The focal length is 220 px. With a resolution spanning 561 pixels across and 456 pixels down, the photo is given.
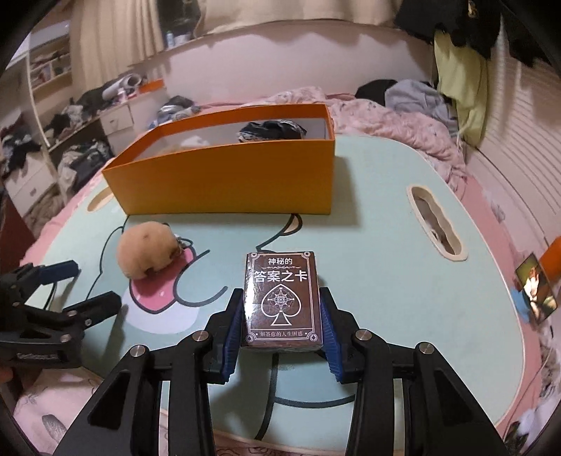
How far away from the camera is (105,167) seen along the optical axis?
0.565 ft

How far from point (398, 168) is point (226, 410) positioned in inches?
11.48

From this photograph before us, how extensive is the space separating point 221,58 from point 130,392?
1.609 m

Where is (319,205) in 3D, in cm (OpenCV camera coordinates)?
(3.3, -2.8, 17.5)

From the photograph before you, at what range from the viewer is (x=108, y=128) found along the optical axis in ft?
3.504

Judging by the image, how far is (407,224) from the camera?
16.5 centimetres

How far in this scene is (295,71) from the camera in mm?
1031

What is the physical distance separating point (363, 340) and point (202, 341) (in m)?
0.061

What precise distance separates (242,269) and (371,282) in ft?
0.293

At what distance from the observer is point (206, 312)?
0.130m

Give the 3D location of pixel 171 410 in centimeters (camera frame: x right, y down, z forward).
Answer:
(-3.0, 4.7, 4.0)

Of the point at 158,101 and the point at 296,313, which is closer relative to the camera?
the point at 296,313

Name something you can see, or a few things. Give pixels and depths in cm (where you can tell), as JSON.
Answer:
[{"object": "crumpled blanket", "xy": [392, 126], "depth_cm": 69.3}, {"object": "brown card deck box", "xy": [281, 297], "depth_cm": 10.8}, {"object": "photo card", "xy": [534, 287]}]

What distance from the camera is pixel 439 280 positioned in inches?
4.90

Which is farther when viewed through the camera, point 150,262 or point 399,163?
point 399,163

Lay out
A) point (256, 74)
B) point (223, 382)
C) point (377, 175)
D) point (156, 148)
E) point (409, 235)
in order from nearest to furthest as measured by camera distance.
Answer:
point (223, 382) < point (409, 235) < point (377, 175) < point (156, 148) < point (256, 74)

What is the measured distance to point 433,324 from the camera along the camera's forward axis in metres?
0.105

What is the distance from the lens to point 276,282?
0.113m
